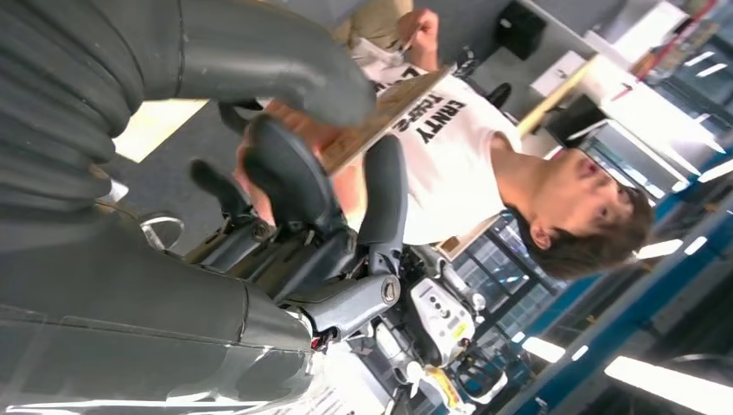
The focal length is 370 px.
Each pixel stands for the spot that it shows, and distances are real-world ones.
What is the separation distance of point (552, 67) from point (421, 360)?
209.3 cm

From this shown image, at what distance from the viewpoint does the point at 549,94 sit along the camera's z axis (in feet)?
8.163

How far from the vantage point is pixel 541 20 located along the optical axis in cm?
254.7

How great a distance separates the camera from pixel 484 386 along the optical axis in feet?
5.902

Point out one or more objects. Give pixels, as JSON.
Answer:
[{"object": "card", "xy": [381, 113]}]

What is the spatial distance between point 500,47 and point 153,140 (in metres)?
3.013

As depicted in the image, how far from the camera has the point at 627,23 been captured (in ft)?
14.620

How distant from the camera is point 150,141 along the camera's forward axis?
1.685 feet

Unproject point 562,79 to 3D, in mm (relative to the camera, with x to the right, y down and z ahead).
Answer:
(1319, -890, 2475)

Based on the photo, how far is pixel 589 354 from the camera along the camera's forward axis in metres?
3.425

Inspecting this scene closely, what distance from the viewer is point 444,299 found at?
184.8 cm

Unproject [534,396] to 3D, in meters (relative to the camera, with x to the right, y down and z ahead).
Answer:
(1.573, 1.711, 3.429)

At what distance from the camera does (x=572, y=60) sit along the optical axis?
247.1 centimetres
